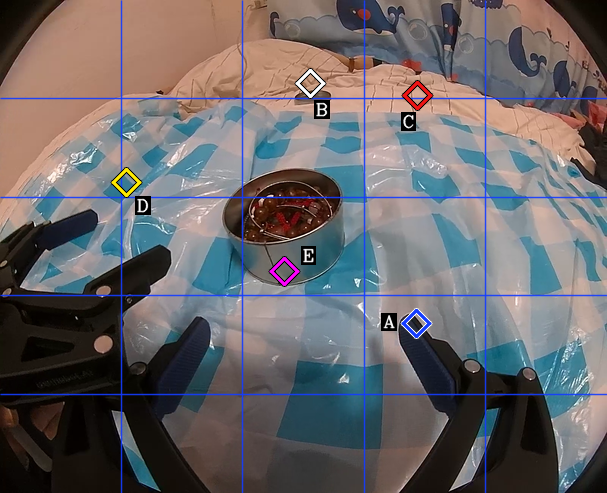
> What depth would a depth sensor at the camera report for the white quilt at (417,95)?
Approximately 47.5 centimeters.
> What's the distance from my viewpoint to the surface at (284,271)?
About 17.2 centimeters.
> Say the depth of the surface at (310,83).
It's roughly 64.0 centimeters from the lens.
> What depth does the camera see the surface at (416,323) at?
9.5 centimeters, roughly.
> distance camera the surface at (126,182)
Somewhere near 31.2 centimeters.
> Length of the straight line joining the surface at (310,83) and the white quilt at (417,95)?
Around 36.1 centimeters.
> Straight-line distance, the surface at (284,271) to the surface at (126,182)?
Around 36.3 centimeters.
